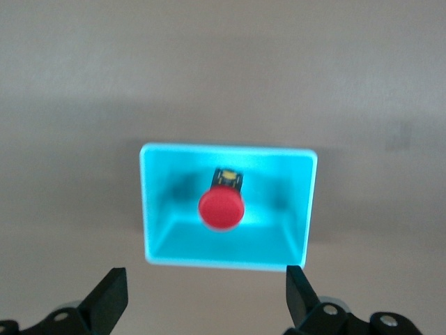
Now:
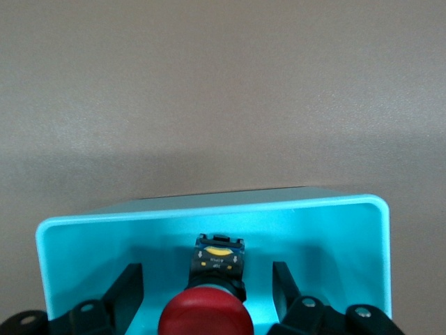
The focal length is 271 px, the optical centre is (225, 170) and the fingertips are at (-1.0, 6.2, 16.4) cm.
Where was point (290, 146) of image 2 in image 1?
[275, 116]
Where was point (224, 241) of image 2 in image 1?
[231, 172]
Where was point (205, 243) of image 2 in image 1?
[220, 171]
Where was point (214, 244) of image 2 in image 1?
[227, 170]
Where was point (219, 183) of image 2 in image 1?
[229, 136]
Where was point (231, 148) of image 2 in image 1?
[239, 114]
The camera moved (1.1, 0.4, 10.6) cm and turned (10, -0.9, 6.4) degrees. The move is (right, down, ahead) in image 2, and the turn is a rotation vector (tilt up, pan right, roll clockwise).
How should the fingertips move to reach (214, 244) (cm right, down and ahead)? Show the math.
Same point in image 1: (227, 170)
Lens distortion: small
With the camera's turn undone = (227, 170) rotated by (-10, 0.9, -6.4) degrees = (234, 217)
Disparity in y = 217 − 244 = -27 px
Pixels from centre = 217 − 170 = 47 px
Depth = (focal length × move down − pixels from centre × move ahead) ÷ disparity = (271 × 0.4 − 47 × 10.6) ÷ (-27) = (108.4 − 498.2) ÷ (-27) = -389.8 ÷ (-27) = 14.4 cm
Right of the camera = (x − centre x) × depth ÷ focal length = (214 − 225) × 14.4 ÷ 271 = -0.6 cm
Down from the camera = (y − centre y) × depth ÷ focal length = (244 − 170) × 14.4 ÷ 271 = 3.9 cm
Offset = (right, down, depth) − fingertips = (-0.6, 3.9, 14.4) − (-1.0, 6.2, 16.4) = (0.4, -2.3, -2.0) cm
If I closed now, would that point be between the fingertips? no
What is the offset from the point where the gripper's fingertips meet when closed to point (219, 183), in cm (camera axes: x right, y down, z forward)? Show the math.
Same point in image 1: (229, 136)
Lens distortion: small
With the camera's turn undone = (229, 136) rotated by (-10, 0.9, -6.4) degrees = (232, 183)
Disparity in x = 232 − 219 = 13 px
Pixels from centre = 232 − 225 = 7 px
Depth = (focal length × move right − pixels from centre × move ahead) ÷ disparity = (271 × 1.1 − 7 × 10.6) ÷ 13 = (298.1 − 74.2) ÷ 13 = 223.9 ÷ 13 = 17.2 cm
Right of the camera = (x − centre x) × depth ÷ focal length = (219 − 225) × 17.2 ÷ 271 = -0.4 cm
Down from the camera = (y − centre y) × depth ÷ focal length = (183 − 170) × 17.2 ÷ 271 = 0.8 cm
Offset = (right, down, depth) − fingertips = (-0.4, 0.8, 17.2) − (-1.0, 6.2, 16.4) = (0.6, -5.4, 0.8) cm
If I closed now, would that point be between the fingertips? no
